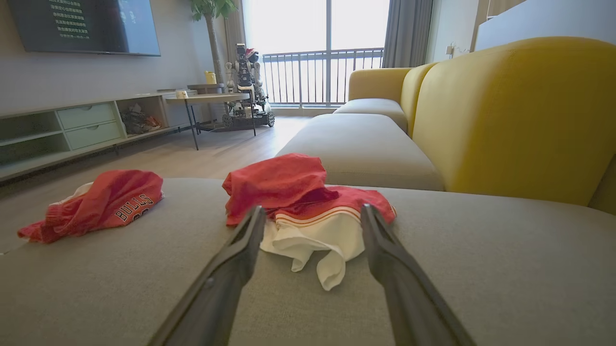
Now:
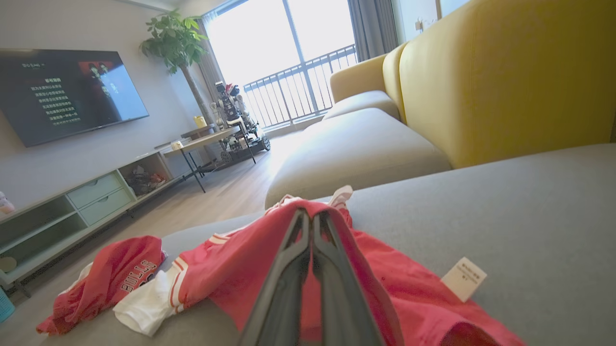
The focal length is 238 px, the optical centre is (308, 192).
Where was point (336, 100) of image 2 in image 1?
[350, 97]
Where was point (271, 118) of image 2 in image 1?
[281, 96]
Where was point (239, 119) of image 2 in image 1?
[251, 87]
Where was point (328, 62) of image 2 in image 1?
[353, 58]
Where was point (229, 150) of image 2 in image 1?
[232, 115]
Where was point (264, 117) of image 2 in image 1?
[275, 93]
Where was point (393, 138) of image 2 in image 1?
[399, 149]
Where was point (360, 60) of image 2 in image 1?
[384, 66]
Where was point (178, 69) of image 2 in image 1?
[202, 17]
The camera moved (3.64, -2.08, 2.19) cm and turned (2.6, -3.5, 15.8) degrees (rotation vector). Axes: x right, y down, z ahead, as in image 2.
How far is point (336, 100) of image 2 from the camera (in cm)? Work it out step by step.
Same point in image 1: (350, 97)
Lens distortion: small
With the camera's turn undone = (350, 97) rotated by (-2.6, 3.5, -15.8) degrees = (338, 99)
Parallax in x = 338 - 336 = 2 px, too small to triangulate
Depth by eye ~ 296.2 cm
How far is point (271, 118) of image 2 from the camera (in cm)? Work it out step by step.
Same point in image 1: (281, 96)
Lens distortion: small
With the camera's turn undone = (281, 96) rotated by (-2.6, 3.5, -15.8) degrees = (273, 118)
Parallax in x = 273 - 271 = 2 px, too small to triangulate
Depth by eye ~ 437.4 cm
